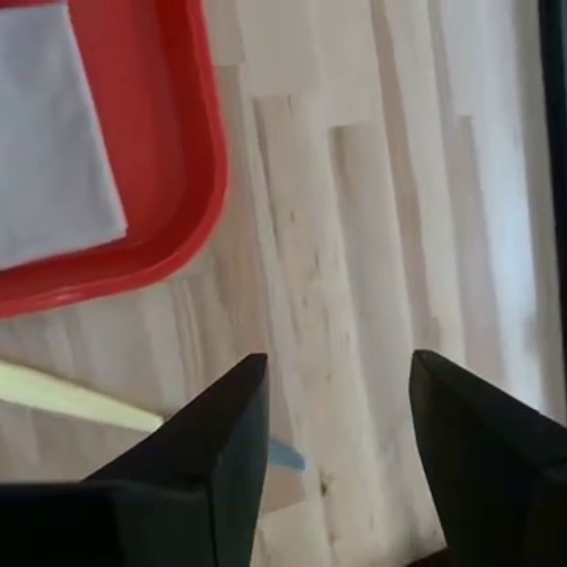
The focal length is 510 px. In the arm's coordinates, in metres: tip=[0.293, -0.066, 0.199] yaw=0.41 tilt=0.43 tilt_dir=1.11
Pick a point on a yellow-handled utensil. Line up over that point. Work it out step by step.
Yellow-handled utensil: at (54, 399)
Spot straight below the gripper: (190, 287)
Error right in the image ≈ -0.077 m
Error up in the image ≈ -0.059 m
Image right, in the arm's axes = (cos(yaw), sin(yaw)) = (cos(0.41), sin(0.41)) = (0.917, 0.399)
Image up, in the arm's axes = (-sin(yaw), cos(yaw)) = (-0.399, 0.917)
Move = error right × image right + error up × image up = -0.077 × (0.917, 0.399) + (-0.059) × (-0.399, 0.917) = (-0.047, -0.085) m
Goal = tip + move = (0.293, -0.066) + (-0.047, -0.085) = (0.246, -0.151) m
Distance to move = √((-0.047)² + (-0.085)²) = 0.097 m
Lined up already (within 0.02 m)? 0.097 ≥ 0.02, so no
